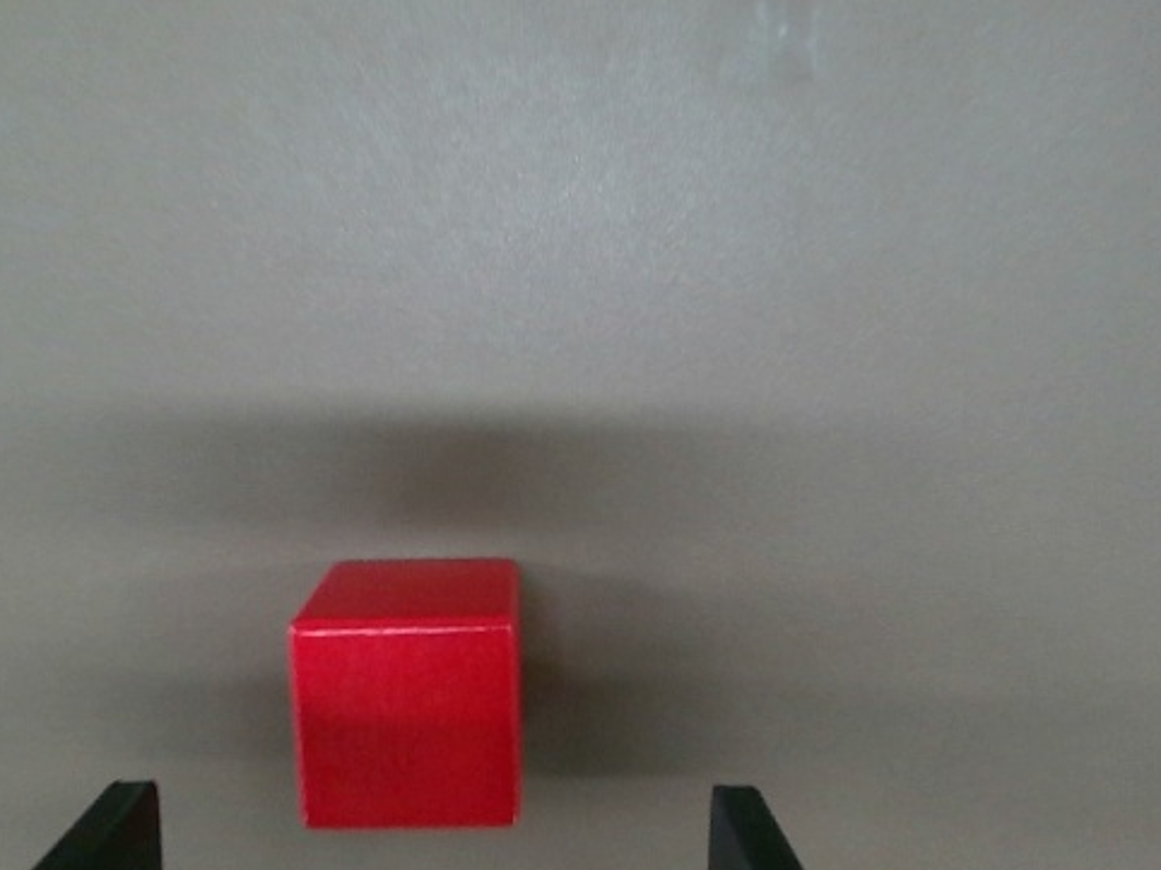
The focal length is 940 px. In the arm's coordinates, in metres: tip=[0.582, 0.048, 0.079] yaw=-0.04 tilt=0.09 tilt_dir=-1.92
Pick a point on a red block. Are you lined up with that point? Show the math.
Red block: pixel (405, 692)
Going straight down, the gripper lands at: (452, 716)
Offset right in the image ≈ -0.010 m
Offset up in the image ≈ 0.006 m
Image right, in the arm's axes = (cos(yaw), sin(yaw)) = (cos(-0.04), sin(-0.04)) = (0.999, -0.040)
Image up, in the arm's axes = (-sin(yaw), cos(yaw)) = (0.040, 0.999)
Move = offset right * image right + offset up * image up = -0.010 * (0.999, -0.040) + 0.006 * (0.040, 0.999) = (-0.010, 0.006) m
New position = tip + move = (0.582, 0.048) + (-0.010, 0.006) = (0.572, 0.054) m
Length of the move = sqrt((-0.010)^2 + 0.006^2) = 0.012 m
Lined up (within 0.02 m)? 0.012 < 0.02, so yes
